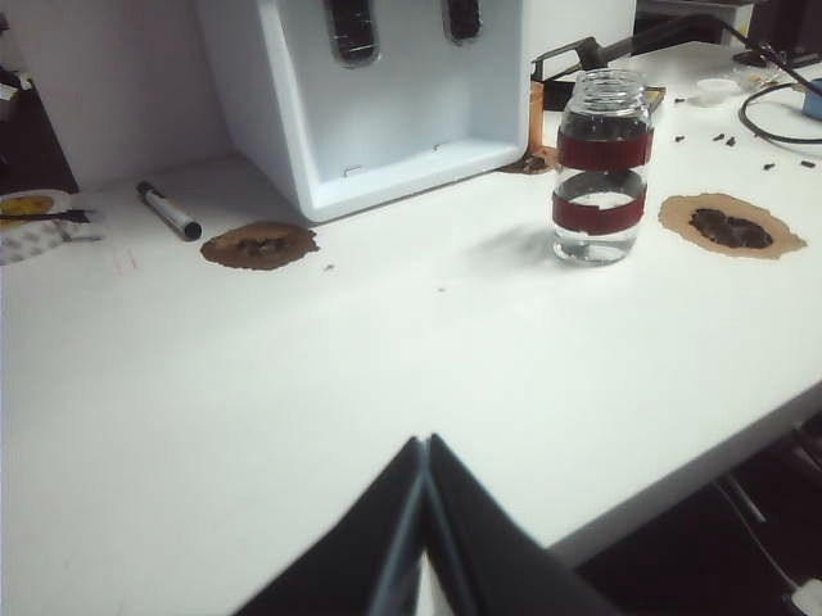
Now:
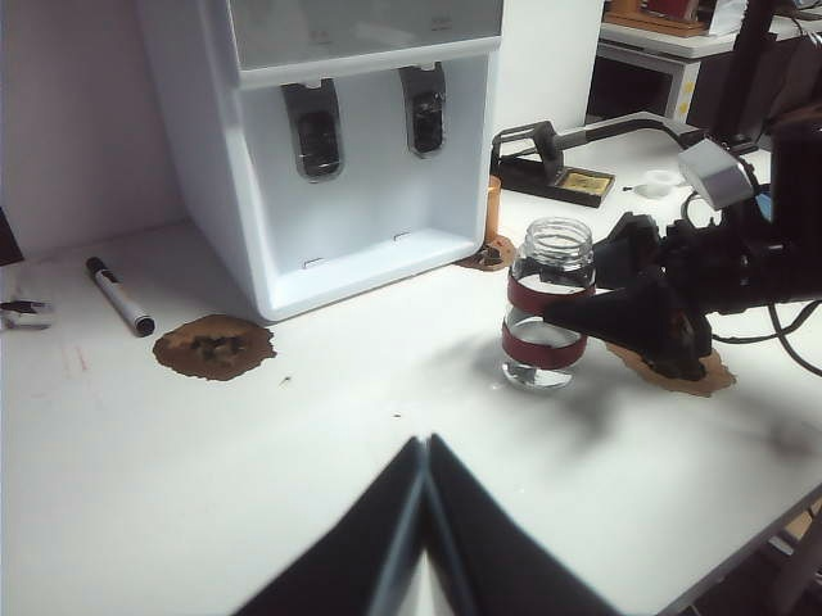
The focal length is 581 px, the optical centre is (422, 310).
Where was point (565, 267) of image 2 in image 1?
[616, 112]
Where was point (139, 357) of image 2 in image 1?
[187, 256]
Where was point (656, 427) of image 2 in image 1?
[721, 289]
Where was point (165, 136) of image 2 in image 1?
[207, 65]
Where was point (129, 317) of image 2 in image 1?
[177, 225]
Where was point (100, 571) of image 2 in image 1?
[149, 420]
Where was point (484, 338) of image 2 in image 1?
[532, 228]
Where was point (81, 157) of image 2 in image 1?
[129, 86]
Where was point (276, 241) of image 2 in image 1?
[316, 144]
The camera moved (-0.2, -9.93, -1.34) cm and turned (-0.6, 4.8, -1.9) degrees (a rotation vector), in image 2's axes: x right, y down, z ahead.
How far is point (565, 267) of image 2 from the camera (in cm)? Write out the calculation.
Same point in image 1: (616, 112)
Lens distortion: small
Corrected for the turn = (616, 112) rotated by (0.6, -4.8, 1.9) degrees = (570, 116)
Disparity in y = 116 - 267 = -151 px
Pixels from centre = 116 - 310 = -194 px
Depth = (focal length × move down - pixels from centre × move ahead) / disparity = (581 × (-9.93) - (-194) × (-1.34)) / (-151) = (-5769.33 - 259.96) / (-151) = -6029.29 / (-151) = 39.9 cm
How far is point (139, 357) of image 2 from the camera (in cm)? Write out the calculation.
Same point in image 1: (187, 256)
Lens distortion: small
Corrected for the turn = (187, 256) rotated by (0.6, -4.8, 1.9) degrees = (130, 239)
Disparity in y = 239 - 357 = -118 px
Pixels from centre = 239 - 310 = -71 px
Depth = (focal length × move down - pixels from centre × move ahead) / disparity = (581 × (-9.93) - (-71) × (-1.34)) / (-118) = (-5769.33 - 95.14) / (-118) = -5864.47 / (-118) = 49.7 cm
